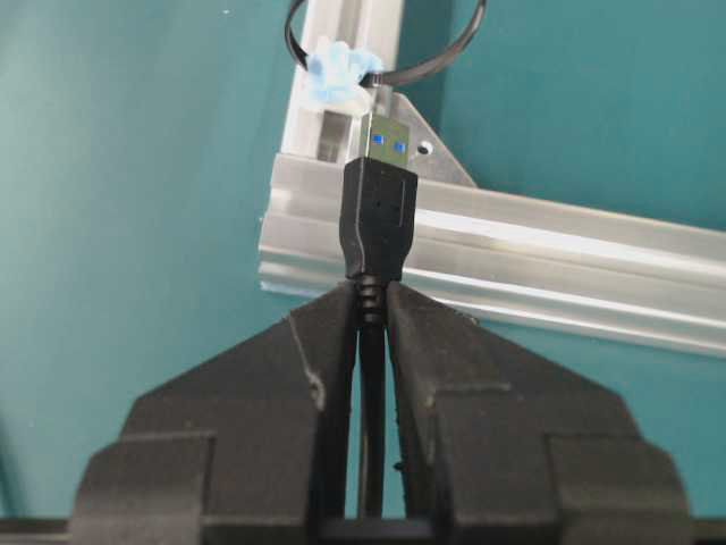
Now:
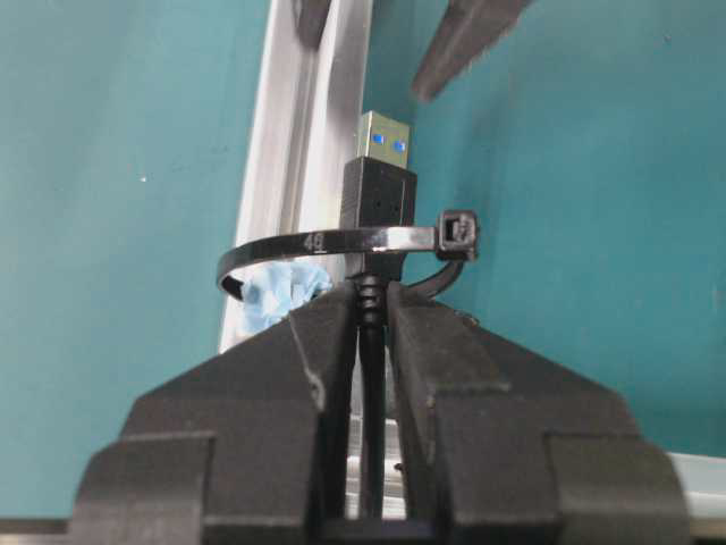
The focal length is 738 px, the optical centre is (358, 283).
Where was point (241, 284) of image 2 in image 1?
[305, 55]
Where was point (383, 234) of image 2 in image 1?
moved
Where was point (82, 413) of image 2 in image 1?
[171, 189]
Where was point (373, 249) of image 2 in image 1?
moved
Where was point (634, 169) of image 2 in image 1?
[669, 19]
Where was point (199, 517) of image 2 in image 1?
on the gripper
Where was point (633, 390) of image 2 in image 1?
[664, 203]
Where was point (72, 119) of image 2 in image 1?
out of view
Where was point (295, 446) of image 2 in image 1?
on the gripper
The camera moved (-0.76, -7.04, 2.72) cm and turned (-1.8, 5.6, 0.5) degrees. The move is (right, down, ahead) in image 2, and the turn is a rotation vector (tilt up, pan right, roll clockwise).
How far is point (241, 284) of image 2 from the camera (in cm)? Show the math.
Same point in image 1: (305, 55)
Lens distortion: small
Corrected for the turn = (305, 55) rotated by (1.8, -5.6, -0.5) degrees = (229, 27)
Shift in y = 27 − 284 = -257 px
Pixels from centre = 27 − 283 = -256 px
Depth = (focal length × move down − pixels from centre × move ahead) / shift = (738 × (-7.04) − (-256) × 2.72) / (-257) = (-5195.52 − (-696.32)) / (-257) = -4499.2 / (-257) = 17.5 cm
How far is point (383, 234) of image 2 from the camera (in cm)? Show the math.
Same point in image 1: it moved, so can't triangulate
Estimated depth ≈ 15.3 cm
